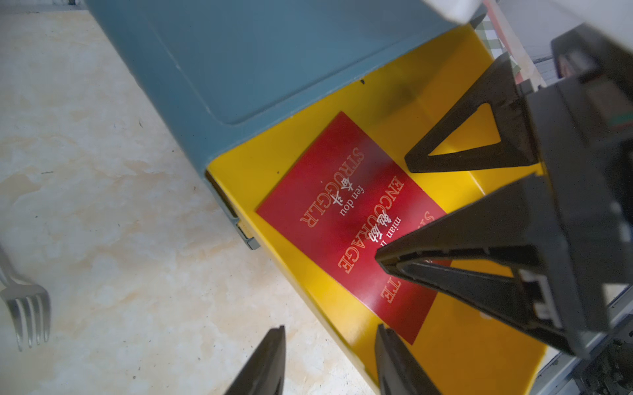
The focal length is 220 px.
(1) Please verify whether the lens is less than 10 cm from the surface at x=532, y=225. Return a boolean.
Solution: true
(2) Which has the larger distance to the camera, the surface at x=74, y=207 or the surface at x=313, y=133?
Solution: the surface at x=74, y=207
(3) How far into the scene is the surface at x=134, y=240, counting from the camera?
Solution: 25.2 cm
